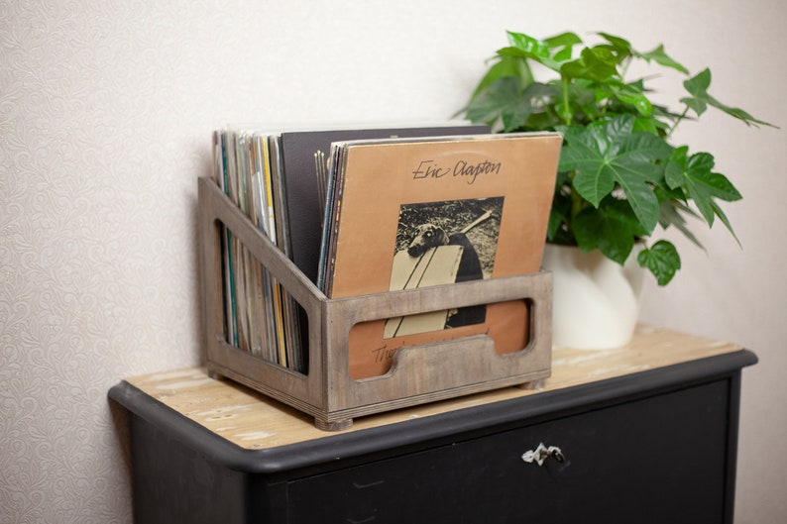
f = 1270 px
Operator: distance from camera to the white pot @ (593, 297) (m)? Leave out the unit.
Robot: 1.88
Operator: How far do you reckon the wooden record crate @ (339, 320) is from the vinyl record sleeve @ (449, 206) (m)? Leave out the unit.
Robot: 0.20
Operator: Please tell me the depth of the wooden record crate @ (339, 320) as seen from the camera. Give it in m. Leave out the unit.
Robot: 1.50
